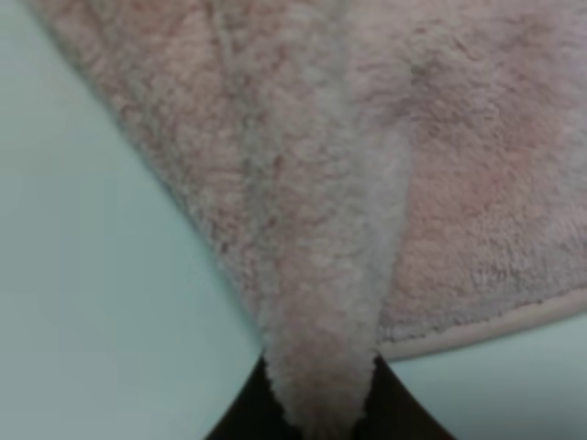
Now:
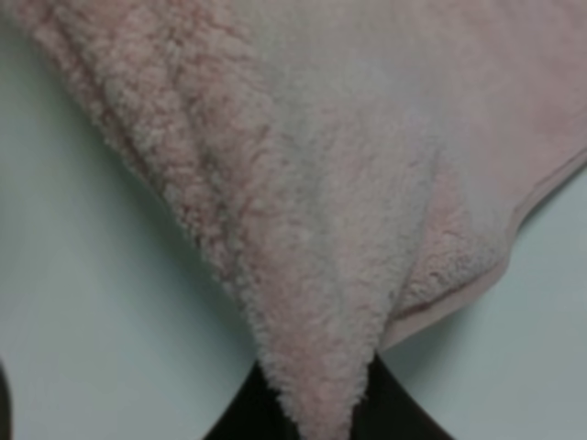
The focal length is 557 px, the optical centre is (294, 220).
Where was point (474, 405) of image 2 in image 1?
out of view
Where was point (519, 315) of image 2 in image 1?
out of view
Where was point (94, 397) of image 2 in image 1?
out of view
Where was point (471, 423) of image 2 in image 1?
out of view
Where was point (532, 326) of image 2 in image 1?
out of view
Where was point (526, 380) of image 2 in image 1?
out of view
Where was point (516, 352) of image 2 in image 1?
out of view
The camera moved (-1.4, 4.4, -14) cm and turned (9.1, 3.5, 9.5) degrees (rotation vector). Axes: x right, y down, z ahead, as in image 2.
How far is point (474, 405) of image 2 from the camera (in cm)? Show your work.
In image 1: out of view, so can't triangulate
Depth ≈ 26.3 cm
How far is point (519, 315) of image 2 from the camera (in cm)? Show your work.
In image 1: out of view, so can't triangulate
Depth ≈ 26.5 cm
